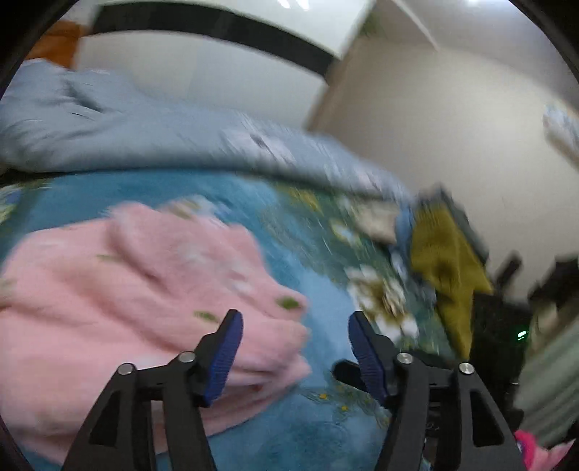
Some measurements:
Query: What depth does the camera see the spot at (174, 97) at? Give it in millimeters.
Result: 1136 mm.
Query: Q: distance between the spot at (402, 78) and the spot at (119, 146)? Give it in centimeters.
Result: 239.7 cm.
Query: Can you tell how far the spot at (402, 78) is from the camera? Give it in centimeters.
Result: 149.1 cm.
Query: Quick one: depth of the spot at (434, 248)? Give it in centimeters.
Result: 42.8 cm.
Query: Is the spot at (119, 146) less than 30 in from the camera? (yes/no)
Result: Yes.
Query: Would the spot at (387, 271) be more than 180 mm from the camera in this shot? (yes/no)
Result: Yes.
